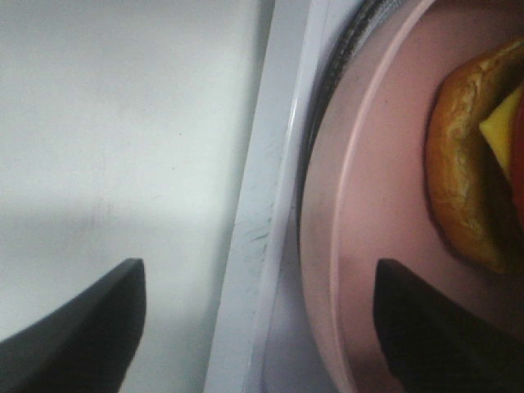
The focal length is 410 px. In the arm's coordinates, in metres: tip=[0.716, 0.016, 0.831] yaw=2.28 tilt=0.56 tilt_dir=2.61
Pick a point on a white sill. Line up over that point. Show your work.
White sill: pixel (262, 205)
Spot straight below the gripper: (172, 221)
Gap right in the image ≈ 0.024 m
Gap up in the image ≈ 0.012 m
Image right, in the arm's axes = (cos(yaw), sin(yaw)) = (cos(2.28), sin(2.28)) = (-0.651, 0.759)
Image up, in the arm's axes = (-sin(yaw), cos(yaw)) = (-0.759, -0.651)
Move = gap right × image right + gap up × image up = 0.024 × (-0.651, 0.759) + 0.012 × (-0.759, -0.651) = (-0.025, 0.010) m
Goal = tip + move = (0.716, 0.016) + (-0.025, 0.010) = (0.691, 0.026) m
Distance to move = √((-0.025)² + 0.010²) = 0.027 m
Lined up to begin with (within 0.02 m)? 0.027 ≥ 0.02, so no
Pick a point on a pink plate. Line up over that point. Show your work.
Pink plate: pixel (372, 213)
Spot straight below the gripper: (172, 221)
Gap right in the image ≈ 0.068 m
Gap up in the image ≈ 0.007 m
Image right, in the arm's axes = (cos(yaw), sin(yaw)) = (cos(2.28), sin(2.28)) = (-0.651, 0.759)
Image up, in the arm's axes = (-sin(yaw), cos(yaw)) = (-0.759, -0.651)
Move = gap right × image right + gap up × image up = 0.068 × (-0.651, 0.759) + 0.007 × (-0.759, -0.651) = (-0.050, 0.047) m
Goal = tip + move = (0.716, 0.016) + (-0.050, 0.047) = (0.666, 0.063) m
Distance to move = √((-0.050)² + 0.047²) = 0.069 m
Lined up to begin with (within 0.02 m)? 0.069 ≥ 0.02, so no
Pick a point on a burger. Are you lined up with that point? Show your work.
Burger: pixel (474, 168)
Spot straight below the gripper: (172, 221)
Gap right in the image ≈ 0.099 m
Gap up in the image ≈ 0.028 m
Image right, in the arm's axes = (cos(yaw), sin(yaw)) = (cos(2.28), sin(2.28)) = (-0.651, 0.759)
Image up, in the arm's axes = (-sin(yaw), cos(yaw)) = (-0.759, -0.651)
Move = gap right × image right + gap up × image up = 0.099 × (-0.651, 0.759) + 0.028 × (-0.759, -0.651) = (-0.086, 0.057) m
Goal = tip + move = (0.716, 0.016) + (-0.086, 0.057) = (0.630, 0.073) m
Distance to move = √((-0.086)² + 0.057²) = 0.103 m
Lined up (within 0.02 m)? 0.103 ≥ 0.02, so no
